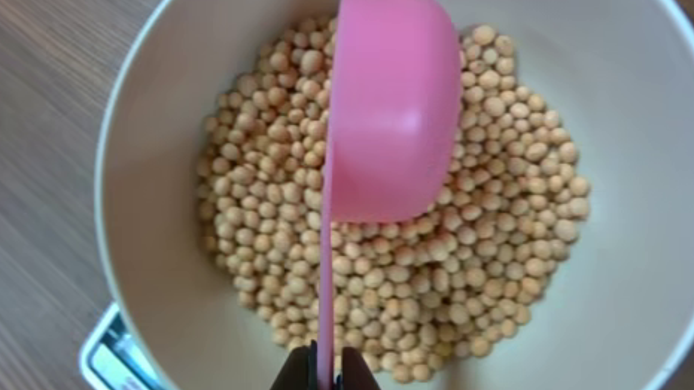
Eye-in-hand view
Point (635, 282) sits 0.135 m from the camera.
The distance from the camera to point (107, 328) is 0.221 m.
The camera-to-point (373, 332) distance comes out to 0.170 m.
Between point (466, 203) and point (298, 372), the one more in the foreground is point (298, 372).
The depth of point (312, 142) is 0.177 m.
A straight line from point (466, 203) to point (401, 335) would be 0.052 m long.
